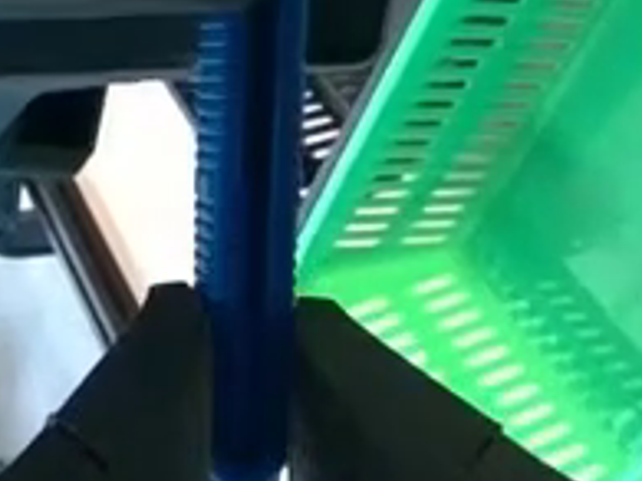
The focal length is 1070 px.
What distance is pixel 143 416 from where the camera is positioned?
7.7cm

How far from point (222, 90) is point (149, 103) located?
0.407 m

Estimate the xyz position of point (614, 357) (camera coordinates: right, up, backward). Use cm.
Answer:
(7.8, -3.1, -31.2)

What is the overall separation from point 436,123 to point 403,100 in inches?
0.70

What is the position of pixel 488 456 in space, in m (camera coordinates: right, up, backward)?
(0.011, -0.014, -0.075)

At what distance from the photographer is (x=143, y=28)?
0.405 feet

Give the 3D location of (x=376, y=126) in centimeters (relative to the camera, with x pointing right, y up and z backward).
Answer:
(1.4, 3.1, -29.2)

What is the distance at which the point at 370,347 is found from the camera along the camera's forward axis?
0.309 ft

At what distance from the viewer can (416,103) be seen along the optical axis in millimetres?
292

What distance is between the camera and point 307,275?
1.079ft

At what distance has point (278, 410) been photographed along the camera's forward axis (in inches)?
3.88

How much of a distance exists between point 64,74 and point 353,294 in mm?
213

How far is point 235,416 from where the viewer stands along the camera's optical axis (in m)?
0.097

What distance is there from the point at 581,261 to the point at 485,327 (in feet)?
0.119

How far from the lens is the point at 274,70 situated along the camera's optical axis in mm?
99

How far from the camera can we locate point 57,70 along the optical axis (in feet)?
0.423
